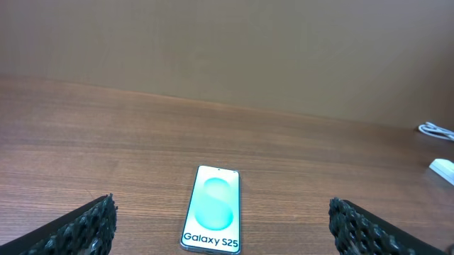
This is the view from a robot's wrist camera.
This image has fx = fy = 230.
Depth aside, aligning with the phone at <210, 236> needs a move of 2.0 cm to the left and 16.3 cm down.
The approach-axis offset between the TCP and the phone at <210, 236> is 11.7 cm.
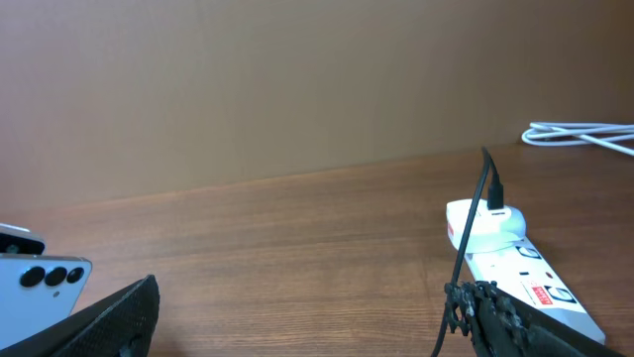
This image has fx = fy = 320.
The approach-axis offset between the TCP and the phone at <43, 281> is 9.6 cm.
